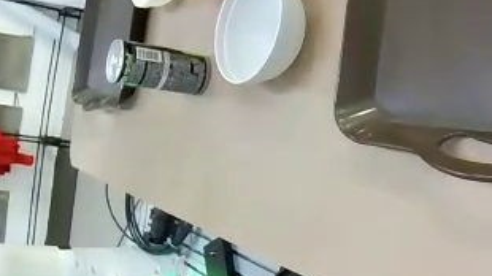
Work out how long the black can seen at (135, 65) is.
12.2 cm
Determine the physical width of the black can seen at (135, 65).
4.8 cm
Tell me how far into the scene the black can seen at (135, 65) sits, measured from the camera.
63.5 cm
